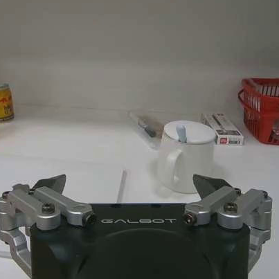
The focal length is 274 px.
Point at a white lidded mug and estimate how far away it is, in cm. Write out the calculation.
Pixel: (185, 155)
Edge pixels: (179, 192), (192, 121)
Size in pixels = √((192 - 179)² + (192 - 121)²) = 72 px
Real size ≈ 12.2 cm
Distance = focal length · real size / size in pixels = 274 · 12.2 / 72 = 46.4 cm
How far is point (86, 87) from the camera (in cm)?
79.0
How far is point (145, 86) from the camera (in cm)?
76.8
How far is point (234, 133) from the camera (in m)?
0.616
